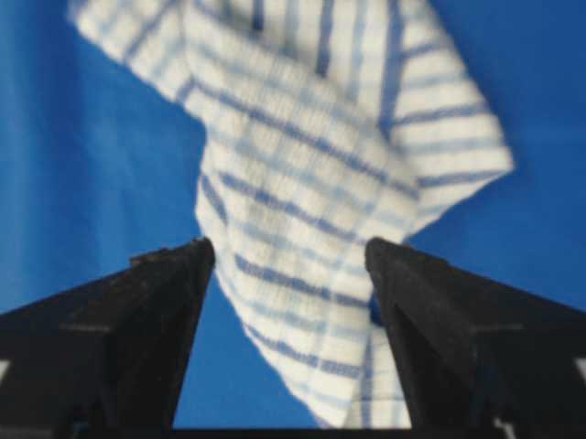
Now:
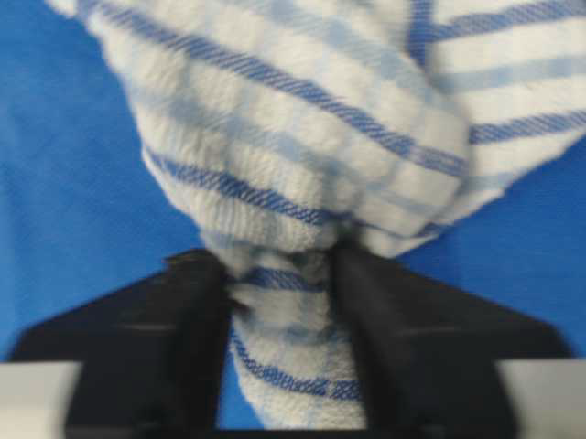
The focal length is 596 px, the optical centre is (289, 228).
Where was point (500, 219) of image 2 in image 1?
[437, 232]
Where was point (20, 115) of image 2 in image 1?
[133, 162]
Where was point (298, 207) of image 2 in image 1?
[312, 217]
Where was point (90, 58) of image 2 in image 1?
[179, 127]
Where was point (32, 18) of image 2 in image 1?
[144, 102]
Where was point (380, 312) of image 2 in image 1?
on the gripper
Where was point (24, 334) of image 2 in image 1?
on the gripper
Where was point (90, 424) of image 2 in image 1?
on the gripper
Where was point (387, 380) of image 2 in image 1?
on the gripper
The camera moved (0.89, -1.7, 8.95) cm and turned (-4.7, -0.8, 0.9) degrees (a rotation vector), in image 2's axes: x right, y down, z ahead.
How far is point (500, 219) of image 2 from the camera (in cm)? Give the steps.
In image 1: (437, 232)
Lens distortion: small
Without the rotation = (437, 232) rotated by (4.7, 0.8, -0.9) degrees = (446, 181)
Disparity in x = 446 − 500 = -54 px
Pixels from centre = 446 − 289 = 157 px
Depth = (focal length × move right − pixels from centre × move ahead) ÷ disparity = (596 × 0.89 − 157 × 8.95) ÷ (-54) = (530.44 − 1405.15) ÷ (-54) = -874.71 ÷ (-54) = 16.2 cm
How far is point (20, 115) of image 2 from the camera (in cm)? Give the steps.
In image 1: (133, 162)
Lens distortion: small
Without the rotation = (133, 162) rotated by (4.7, 0.8, -0.9) degrees = (139, 115)
Disparity in x = 139 − 20 = 119 px
Pixels from centre = 139 − 289 = -150 px
Depth = (focal length × move right − pixels from centre × move ahead) ÷ disparity = (596 × 0.89 − (-150) × 8.95) ÷ 119 = (530.44 − (-1342.5)) ÷ 119 = 1872.94 ÷ 119 = 15.7 cm
